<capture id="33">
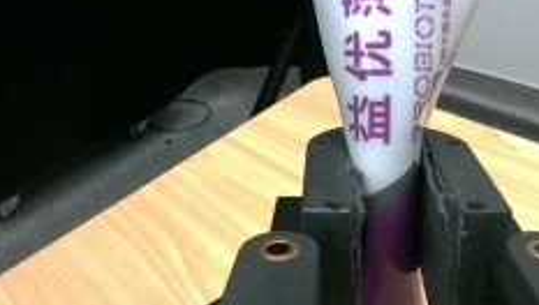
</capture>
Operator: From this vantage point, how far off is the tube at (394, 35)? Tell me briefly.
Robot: 74 mm from the camera.
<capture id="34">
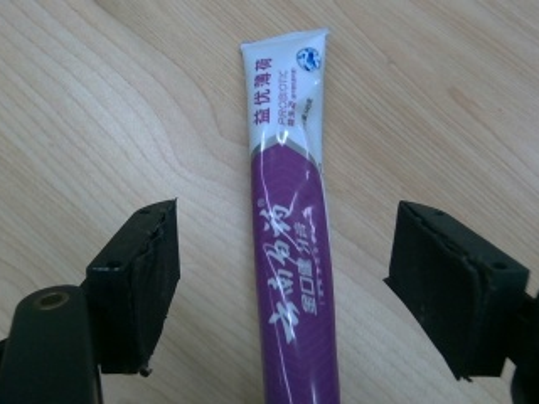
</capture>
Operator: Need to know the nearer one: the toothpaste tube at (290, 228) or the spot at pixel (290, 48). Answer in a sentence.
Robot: I'd say the toothpaste tube at (290, 228).
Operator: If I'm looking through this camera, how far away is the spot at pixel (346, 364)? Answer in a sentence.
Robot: It's about 164 mm away.
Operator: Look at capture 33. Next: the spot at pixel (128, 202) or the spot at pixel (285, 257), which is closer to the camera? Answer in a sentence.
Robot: The spot at pixel (285, 257) is closer to the camera.
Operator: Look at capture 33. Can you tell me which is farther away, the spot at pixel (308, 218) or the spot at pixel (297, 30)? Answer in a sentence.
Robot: The spot at pixel (297, 30) is the more distant one.
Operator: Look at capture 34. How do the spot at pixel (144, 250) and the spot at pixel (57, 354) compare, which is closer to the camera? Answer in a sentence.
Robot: The spot at pixel (57, 354) is closest.
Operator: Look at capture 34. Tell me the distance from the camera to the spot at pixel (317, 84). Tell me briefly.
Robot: Close to 176 mm.
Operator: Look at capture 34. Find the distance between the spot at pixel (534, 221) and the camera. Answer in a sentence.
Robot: The depth is 192 mm.
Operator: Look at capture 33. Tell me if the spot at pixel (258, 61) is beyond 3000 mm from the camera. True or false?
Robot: False
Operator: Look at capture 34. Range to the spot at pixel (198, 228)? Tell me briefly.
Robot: 170 mm, roughly.
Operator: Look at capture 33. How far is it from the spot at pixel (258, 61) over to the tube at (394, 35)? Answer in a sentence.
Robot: I'd say 1705 mm.
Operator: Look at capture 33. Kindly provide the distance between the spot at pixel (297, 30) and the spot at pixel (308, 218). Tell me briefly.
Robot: Estimated: 1350 mm.
